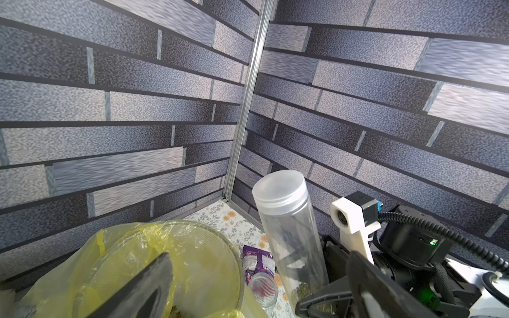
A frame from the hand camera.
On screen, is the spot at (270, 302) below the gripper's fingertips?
Yes.
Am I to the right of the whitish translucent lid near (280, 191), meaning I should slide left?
no
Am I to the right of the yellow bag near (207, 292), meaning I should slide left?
yes
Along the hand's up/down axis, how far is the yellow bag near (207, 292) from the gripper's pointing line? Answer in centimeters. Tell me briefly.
Target offset 32.7 cm down.
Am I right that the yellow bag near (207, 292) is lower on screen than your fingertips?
Yes.
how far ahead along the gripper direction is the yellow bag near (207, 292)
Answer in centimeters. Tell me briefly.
The yellow bag near (207, 292): 15.9 cm.
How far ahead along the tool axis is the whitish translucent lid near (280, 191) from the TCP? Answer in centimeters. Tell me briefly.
About 6.9 cm along the axis.
